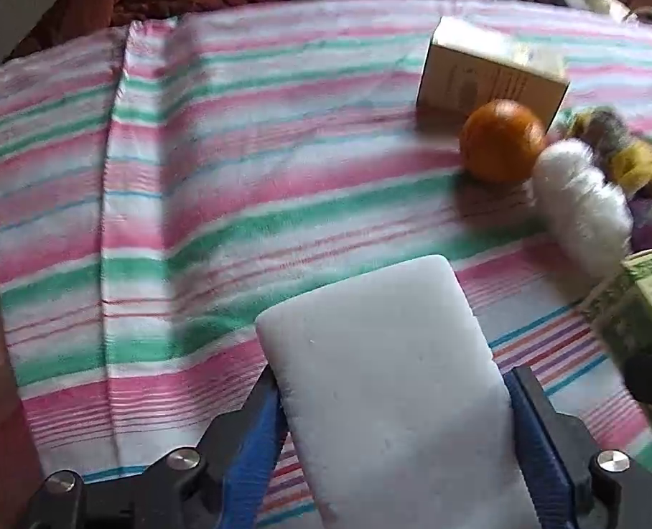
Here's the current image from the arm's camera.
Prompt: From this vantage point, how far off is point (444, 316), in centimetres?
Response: 11.3 centimetres

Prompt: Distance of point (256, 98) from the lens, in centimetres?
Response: 28.5 centimetres

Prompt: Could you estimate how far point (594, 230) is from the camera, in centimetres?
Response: 18.5 centimetres

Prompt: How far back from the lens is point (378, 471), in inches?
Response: 3.8 inches

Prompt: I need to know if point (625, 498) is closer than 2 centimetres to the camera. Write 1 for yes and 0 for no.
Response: 0

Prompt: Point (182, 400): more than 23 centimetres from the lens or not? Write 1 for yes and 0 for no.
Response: 0

